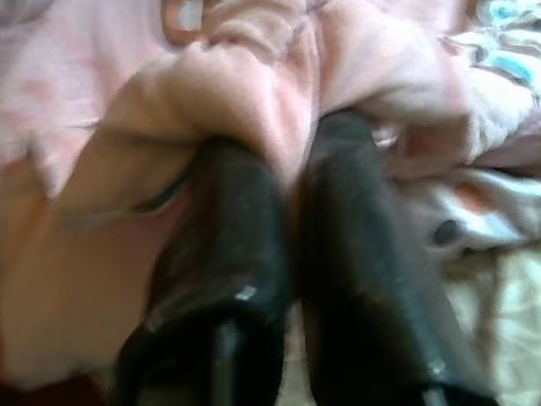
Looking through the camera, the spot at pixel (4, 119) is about 33.2 cm away.
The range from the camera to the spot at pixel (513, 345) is 30.4 cm.
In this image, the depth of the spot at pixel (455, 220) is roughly 32.7 cm.
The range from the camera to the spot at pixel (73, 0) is 39.6 cm.
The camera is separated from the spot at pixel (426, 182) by 33.5 cm.
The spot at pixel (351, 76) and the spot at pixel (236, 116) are 2.8 cm apart.
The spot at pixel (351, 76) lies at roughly 8.8 cm from the camera.
